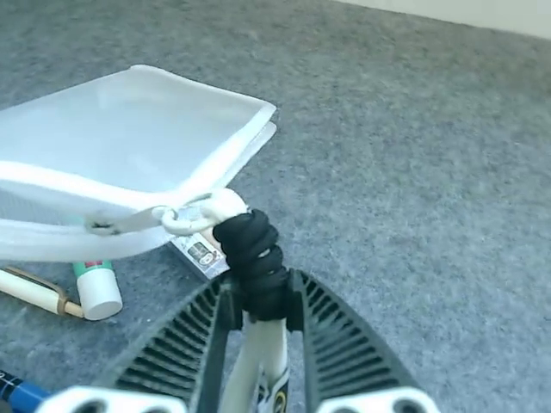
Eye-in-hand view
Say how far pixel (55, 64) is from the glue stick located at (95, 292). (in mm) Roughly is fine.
246 mm
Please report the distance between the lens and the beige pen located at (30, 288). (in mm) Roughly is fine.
213 mm
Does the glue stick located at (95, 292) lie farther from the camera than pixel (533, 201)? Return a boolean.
false
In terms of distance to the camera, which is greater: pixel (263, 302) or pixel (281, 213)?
pixel (281, 213)
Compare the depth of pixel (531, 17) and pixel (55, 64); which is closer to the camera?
pixel (55, 64)
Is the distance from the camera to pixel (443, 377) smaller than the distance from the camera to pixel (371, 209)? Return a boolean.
true
